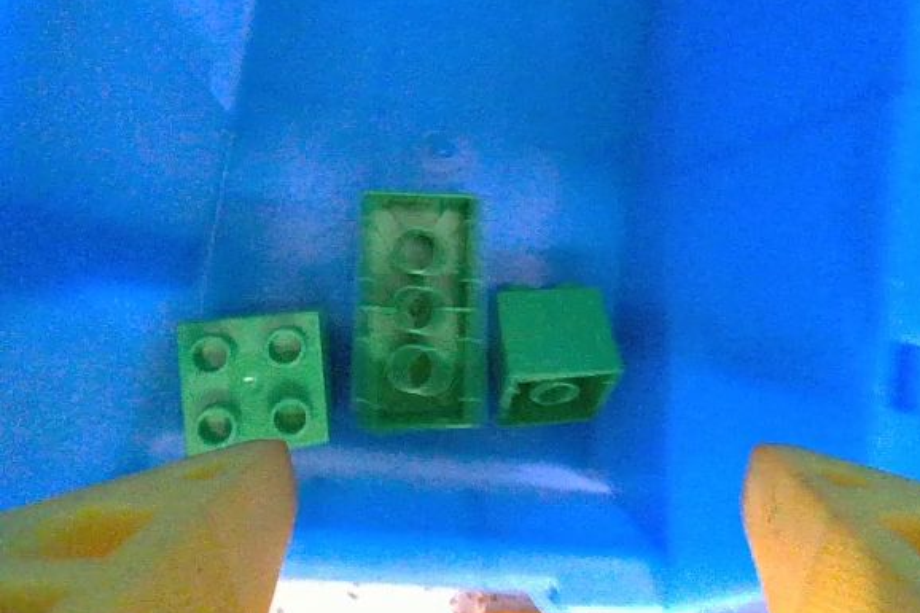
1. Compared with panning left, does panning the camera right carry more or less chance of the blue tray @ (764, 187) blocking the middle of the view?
more
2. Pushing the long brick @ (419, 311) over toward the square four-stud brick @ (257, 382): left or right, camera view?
left
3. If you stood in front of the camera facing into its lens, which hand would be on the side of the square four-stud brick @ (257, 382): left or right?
right
